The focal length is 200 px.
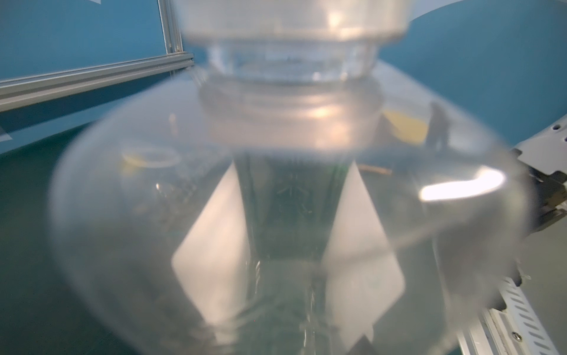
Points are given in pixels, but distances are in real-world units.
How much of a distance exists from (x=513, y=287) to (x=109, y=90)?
808 mm

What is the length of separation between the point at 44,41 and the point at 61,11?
59mm

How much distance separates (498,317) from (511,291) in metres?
0.060

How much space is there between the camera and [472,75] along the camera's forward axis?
404mm

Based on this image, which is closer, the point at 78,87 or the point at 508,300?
the point at 508,300

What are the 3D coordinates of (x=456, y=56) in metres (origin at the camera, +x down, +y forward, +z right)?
(-0.247, 0.400, 0.356)

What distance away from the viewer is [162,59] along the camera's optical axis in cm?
53.2

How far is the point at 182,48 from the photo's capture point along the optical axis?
599 millimetres

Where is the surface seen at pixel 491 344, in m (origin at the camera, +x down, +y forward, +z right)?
(0.171, 0.230, 0.247)

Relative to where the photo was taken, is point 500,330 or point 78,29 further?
point 78,29

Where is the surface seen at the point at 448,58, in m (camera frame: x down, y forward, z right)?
(-0.247, 0.405, 0.344)

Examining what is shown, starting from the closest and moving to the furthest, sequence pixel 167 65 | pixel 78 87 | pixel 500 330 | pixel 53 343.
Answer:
pixel 53 343 → pixel 500 330 → pixel 78 87 → pixel 167 65

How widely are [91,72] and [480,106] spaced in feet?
2.645

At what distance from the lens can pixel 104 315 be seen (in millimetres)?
187

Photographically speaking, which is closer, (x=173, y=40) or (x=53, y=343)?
(x=53, y=343)

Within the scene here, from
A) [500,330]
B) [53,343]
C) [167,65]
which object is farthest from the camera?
[167,65]

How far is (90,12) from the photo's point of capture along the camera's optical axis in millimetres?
389

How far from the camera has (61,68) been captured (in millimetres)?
373

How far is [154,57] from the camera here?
20.92 inches

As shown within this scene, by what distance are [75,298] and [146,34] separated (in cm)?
57.4

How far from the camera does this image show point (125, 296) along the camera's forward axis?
7.41 inches

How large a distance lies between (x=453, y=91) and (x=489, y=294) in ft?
1.245

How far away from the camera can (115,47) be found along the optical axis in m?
0.446
